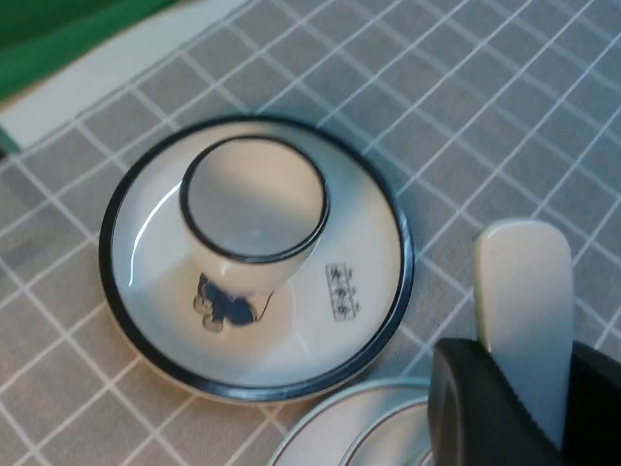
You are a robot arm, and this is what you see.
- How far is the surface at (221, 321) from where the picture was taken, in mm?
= 341
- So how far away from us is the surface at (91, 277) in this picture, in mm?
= 348
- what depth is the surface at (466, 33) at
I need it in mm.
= 504
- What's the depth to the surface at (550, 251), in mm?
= 107
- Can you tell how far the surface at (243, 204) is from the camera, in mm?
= 308
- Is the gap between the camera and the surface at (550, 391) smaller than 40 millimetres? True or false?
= false
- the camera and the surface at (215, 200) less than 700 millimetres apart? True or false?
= true
